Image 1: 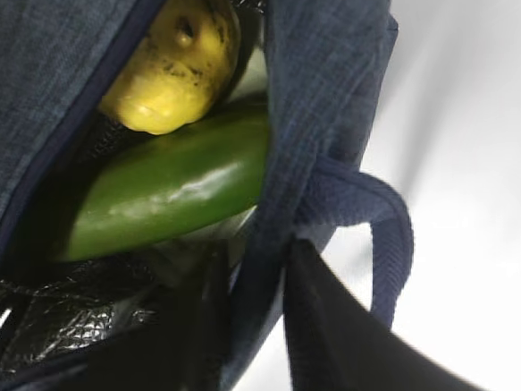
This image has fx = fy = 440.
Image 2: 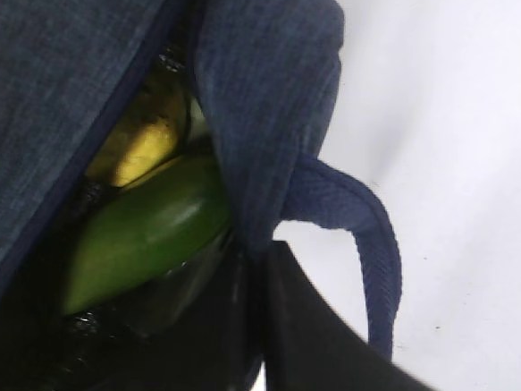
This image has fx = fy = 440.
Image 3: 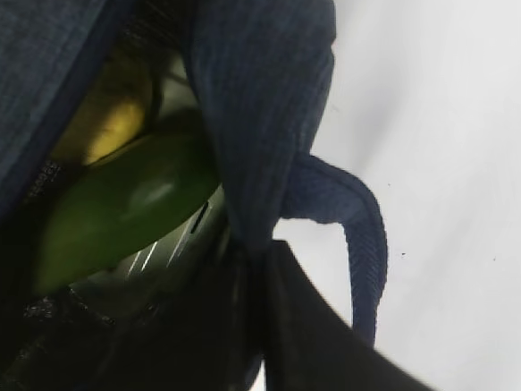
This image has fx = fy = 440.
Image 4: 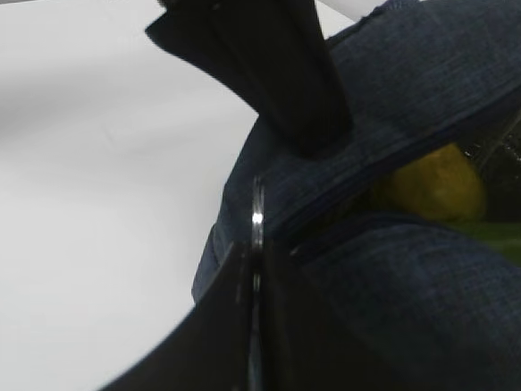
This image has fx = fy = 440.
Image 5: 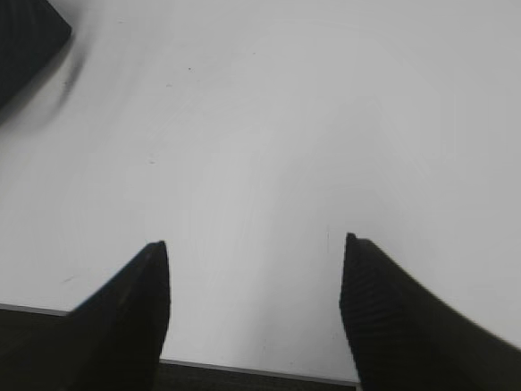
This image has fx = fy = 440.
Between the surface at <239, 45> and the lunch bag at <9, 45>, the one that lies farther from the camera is the surface at <239, 45>.
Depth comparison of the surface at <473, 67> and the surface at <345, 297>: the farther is the surface at <473, 67>.
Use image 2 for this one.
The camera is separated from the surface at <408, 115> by 335 millimeters.
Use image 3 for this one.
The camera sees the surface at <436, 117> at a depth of 325 millimeters.
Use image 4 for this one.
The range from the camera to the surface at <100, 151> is 395 millimeters.
